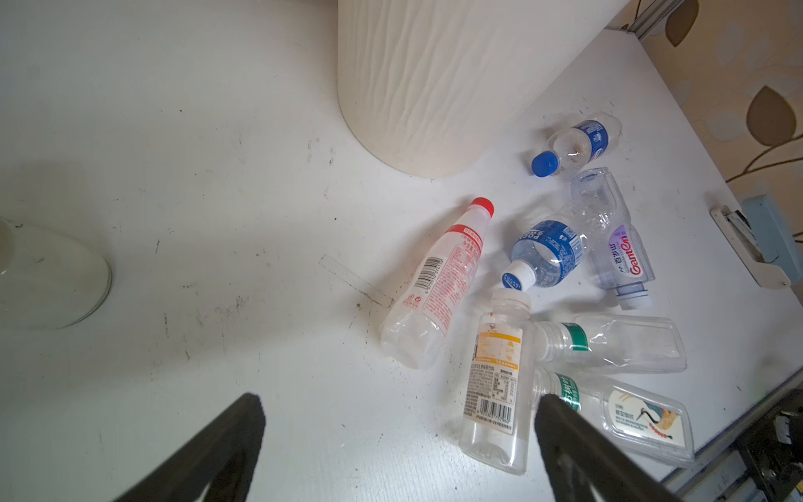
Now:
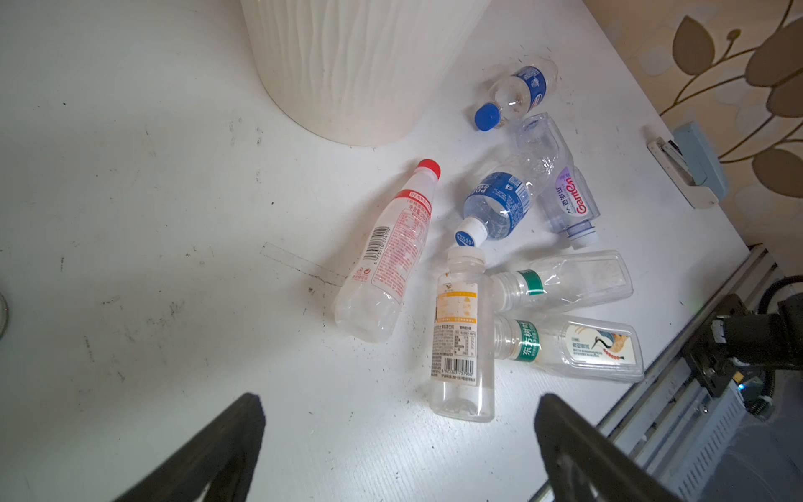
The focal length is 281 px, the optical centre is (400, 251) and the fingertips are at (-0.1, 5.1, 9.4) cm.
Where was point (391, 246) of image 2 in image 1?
[443, 278]
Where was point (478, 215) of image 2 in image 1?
[528, 259]
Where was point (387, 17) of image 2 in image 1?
[474, 71]
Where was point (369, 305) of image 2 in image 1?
[417, 333]
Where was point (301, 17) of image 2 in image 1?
[395, 63]
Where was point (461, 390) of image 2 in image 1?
[490, 435]
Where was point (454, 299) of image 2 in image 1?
[498, 341]
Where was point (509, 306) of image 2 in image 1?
[550, 357]
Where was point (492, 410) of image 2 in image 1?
[524, 464]
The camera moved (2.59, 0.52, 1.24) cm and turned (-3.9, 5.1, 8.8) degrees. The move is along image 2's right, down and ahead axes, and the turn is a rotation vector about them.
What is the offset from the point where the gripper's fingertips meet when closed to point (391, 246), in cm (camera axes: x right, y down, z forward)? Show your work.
Match in image 1: (443, 278)
Lens distortion: small
Without the rotation = (443, 278) rotated by (3.9, -5.1, -8.8) degrees = (420, 254)
Parallax in x = 420 − 391 = 29 px
Pixels from centre = 420 − 400 = 20 px
Depth = (focal length × move right − pixels from centre × move ahead) ÷ parallax = (281 × 2.59 − 20 × 1.24) ÷ 29 = (727.79 − 24.8) ÷ 29 = 702.99 ÷ 29 = 24.2 cm
Right of the camera = (x − centre x) × depth ÷ focal length = (391 − 400) × 24.2 ÷ 281 = -0.8 cm
Down from the camera = (y − centre y) × depth ÷ focal length = (246 − 251) × 24.2 ÷ 281 = -0.4 cm
From the fingertips = (right, down, depth) − fingertips = (-0.8, -0.4, 24.2) − (-0.1, 5.1, 9.4) = (-0.7, -5.5, 14.8) cm
Between the fingers? no
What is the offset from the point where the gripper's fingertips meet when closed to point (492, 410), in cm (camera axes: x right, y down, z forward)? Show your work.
Match in image 1: (524, 464)
Lens distortion: small
Without the rotation = (524, 464) rotated by (3.9, -5.1, -8.8) degrees = (517, 411)
Parallax in x = 517 − 492 = 25 px
Pixels from centre = 517 − 400 = 117 px
Depth = (focal length × move right − pixels from centre × move ahead) ÷ parallax = (281 × 2.59 − 117 × 1.24) ÷ 25 = (727.79 − 145.08) ÷ 25 = 582.71 ÷ 25 = 23.3 cm
Right of the camera ≈ 7.6 cm
Down from the camera ≈ 12.4 cm
From the fingertips = (right, down, depth) − fingertips = (7.6, 12.4, 23.3) − (-0.1, 5.1, 9.4) = (7.7, 7.3, 13.9) cm
Between the fingers? no
